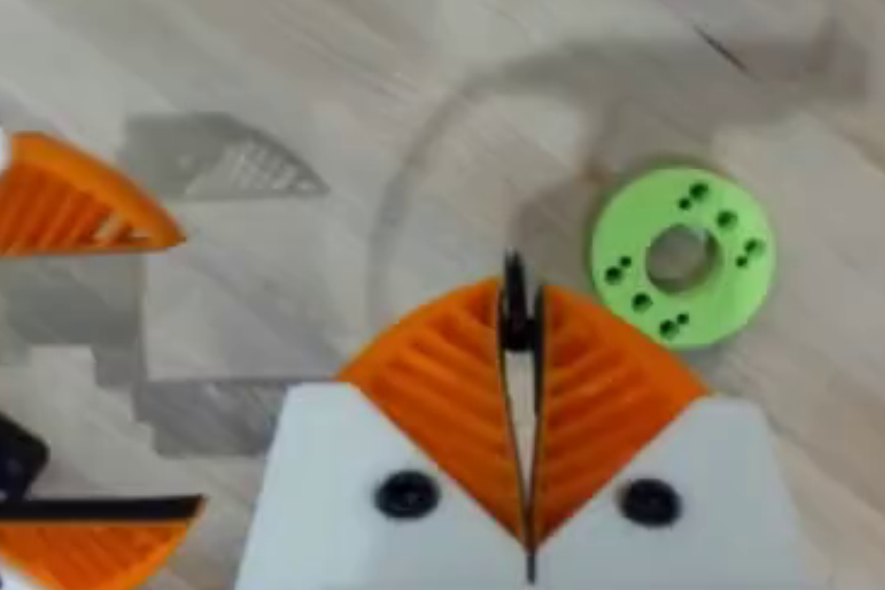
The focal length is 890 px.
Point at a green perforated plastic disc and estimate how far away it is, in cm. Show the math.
Position in the image: (680, 201)
Opposite edges: (607, 203), (760, 305)
Apparent size = sqrt((760 - 607)**2 + (305 - 203)**2) = 184 px
Actual size ~ 9.0 cm
Depth = focal length * actual size / apparent size = 890 * 9.0 / 184 = 43.5 cm
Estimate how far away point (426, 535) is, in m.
0.13
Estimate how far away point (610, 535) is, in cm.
13.1
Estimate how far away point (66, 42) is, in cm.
44.0
